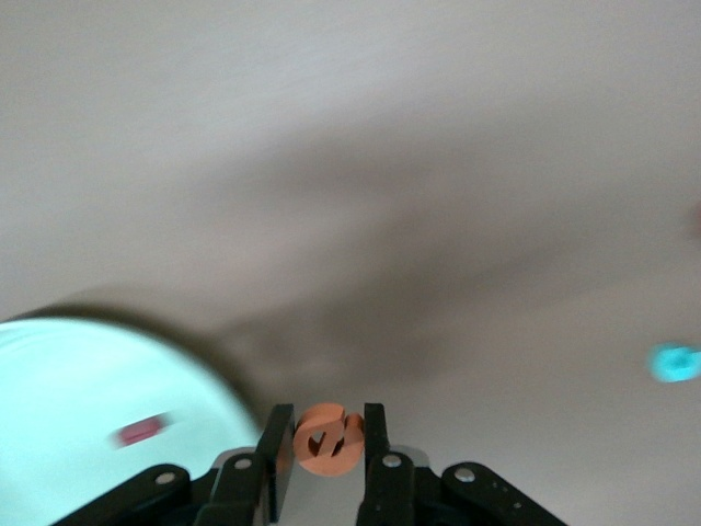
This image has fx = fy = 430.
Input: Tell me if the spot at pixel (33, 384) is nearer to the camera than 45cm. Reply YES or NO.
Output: YES
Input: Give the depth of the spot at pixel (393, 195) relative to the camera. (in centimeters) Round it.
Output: 21cm, roughly.
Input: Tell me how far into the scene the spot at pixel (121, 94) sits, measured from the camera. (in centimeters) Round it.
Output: 19cm, roughly.
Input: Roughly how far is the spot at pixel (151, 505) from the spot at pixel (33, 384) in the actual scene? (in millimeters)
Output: Estimated: 180mm.
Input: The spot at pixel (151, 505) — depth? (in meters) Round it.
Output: It's 0.10m away.
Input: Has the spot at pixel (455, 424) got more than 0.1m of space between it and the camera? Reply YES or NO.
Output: YES
